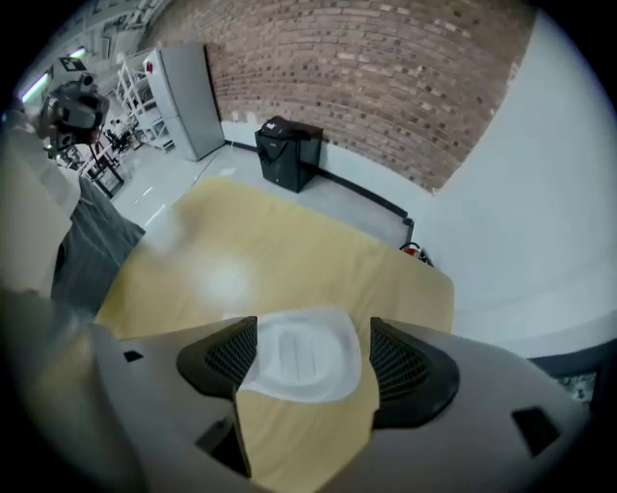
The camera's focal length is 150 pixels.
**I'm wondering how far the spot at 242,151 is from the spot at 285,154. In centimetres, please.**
108.9

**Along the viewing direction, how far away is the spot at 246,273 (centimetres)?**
20.7

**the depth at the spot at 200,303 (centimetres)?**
18.0

